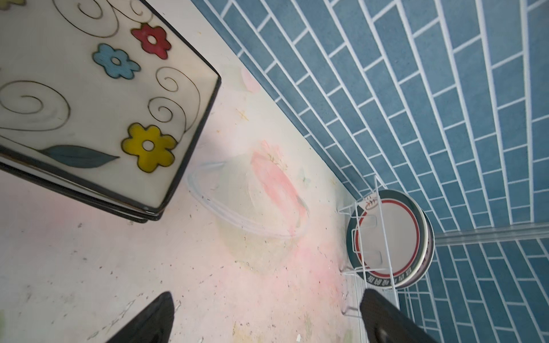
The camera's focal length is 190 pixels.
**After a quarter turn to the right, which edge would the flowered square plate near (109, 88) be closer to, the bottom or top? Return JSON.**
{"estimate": "top"}

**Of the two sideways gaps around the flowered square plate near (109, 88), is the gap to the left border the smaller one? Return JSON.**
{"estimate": "yes"}

